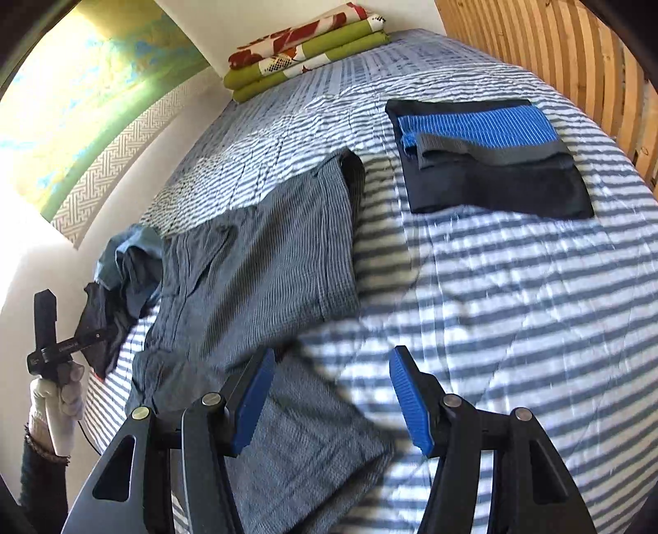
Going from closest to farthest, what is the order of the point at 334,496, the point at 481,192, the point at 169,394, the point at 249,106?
the point at 334,496, the point at 481,192, the point at 169,394, the point at 249,106

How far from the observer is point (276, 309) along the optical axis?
221 mm

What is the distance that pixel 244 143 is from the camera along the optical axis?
1.958ft

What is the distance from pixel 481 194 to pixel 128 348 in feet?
2.15

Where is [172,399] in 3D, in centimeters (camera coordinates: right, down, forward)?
(-21.2, 16.0, 26.2)

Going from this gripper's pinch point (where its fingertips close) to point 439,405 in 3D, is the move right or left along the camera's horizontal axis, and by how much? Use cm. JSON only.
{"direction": "right", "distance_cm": 3.3}

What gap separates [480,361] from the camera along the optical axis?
158 mm

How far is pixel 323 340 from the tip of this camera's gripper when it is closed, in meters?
0.10

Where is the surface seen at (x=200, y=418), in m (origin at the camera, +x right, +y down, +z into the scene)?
(-0.039, 0.042, 0.061)

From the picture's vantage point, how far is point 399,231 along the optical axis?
24.2cm

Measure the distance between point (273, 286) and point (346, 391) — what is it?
0.395 ft

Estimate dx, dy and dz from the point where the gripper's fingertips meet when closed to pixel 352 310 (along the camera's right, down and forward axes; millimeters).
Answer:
(17, -12, 75)

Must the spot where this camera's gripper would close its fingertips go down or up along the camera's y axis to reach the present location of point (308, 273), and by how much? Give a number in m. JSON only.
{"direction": "up", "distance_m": 0.042}

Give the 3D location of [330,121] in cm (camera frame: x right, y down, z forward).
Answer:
(0.0, -32.1, 43.7)

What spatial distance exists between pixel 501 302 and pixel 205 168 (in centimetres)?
79.8

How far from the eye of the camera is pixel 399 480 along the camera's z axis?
0.456 ft

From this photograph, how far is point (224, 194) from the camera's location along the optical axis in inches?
18.74

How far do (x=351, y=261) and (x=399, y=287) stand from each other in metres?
0.05

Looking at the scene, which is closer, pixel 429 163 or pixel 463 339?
pixel 463 339

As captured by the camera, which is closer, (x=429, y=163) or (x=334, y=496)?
(x=334, y=496)

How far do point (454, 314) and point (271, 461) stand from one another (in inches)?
7.89

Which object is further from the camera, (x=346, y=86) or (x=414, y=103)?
(x=346, y=86)

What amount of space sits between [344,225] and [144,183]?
106.4 centimetres

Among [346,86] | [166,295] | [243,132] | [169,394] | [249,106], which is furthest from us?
[249,106]

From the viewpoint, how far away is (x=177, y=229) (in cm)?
51.9

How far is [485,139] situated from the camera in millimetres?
214

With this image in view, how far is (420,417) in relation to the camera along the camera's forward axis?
0.211 feet
